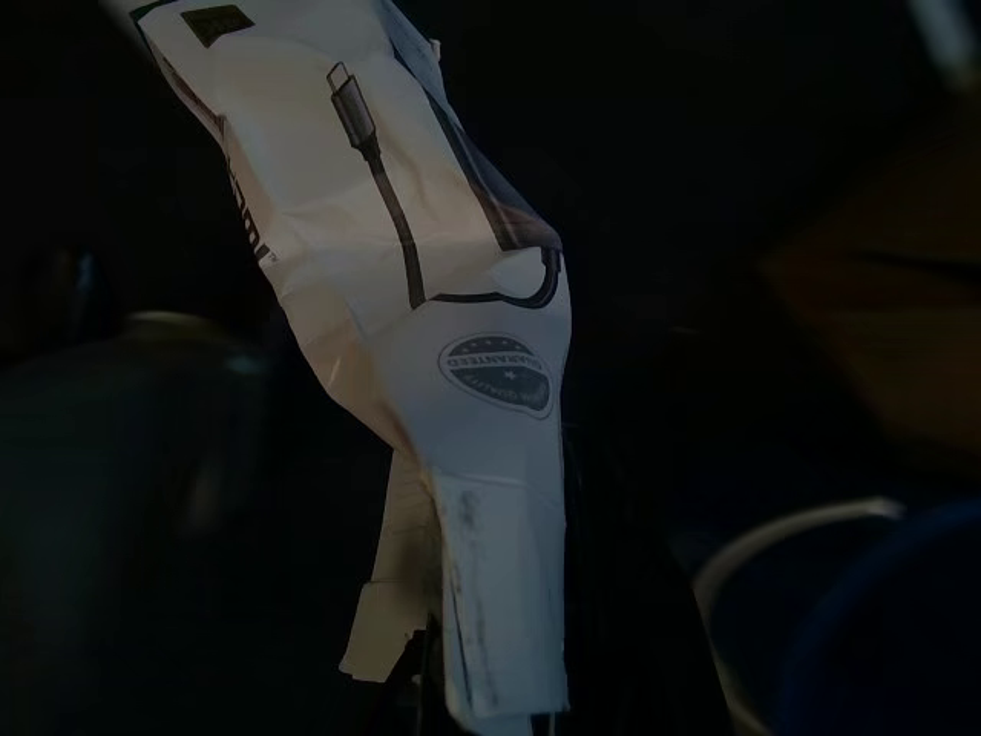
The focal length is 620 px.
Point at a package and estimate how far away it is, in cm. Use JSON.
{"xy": [414, 272], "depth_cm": 10.5}
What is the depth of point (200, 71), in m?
0.122
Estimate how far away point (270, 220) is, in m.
0.111
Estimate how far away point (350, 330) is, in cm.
9.7
